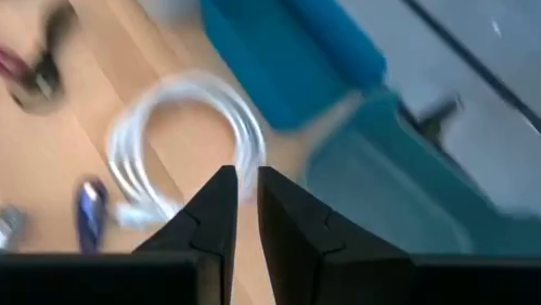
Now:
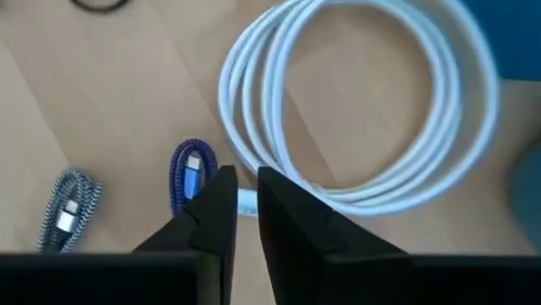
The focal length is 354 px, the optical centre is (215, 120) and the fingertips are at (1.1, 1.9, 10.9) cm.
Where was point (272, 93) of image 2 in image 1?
[140, 143]
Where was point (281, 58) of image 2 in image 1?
[145, 122]
